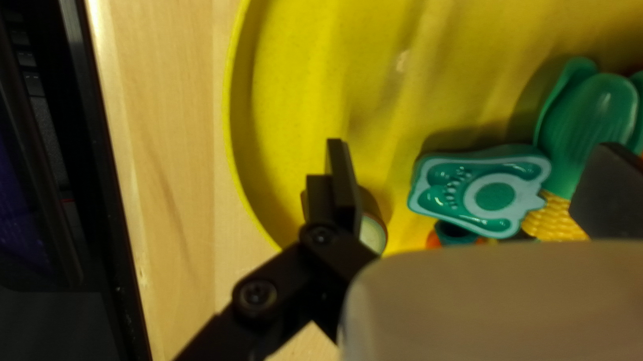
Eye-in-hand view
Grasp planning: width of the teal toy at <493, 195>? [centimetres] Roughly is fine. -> 6 centimetres
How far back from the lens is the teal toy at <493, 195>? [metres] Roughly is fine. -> 0.18 metres
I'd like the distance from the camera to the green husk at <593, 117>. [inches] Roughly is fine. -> 6 inches
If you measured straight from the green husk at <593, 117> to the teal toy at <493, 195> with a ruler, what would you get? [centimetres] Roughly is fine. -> 5 centimetres
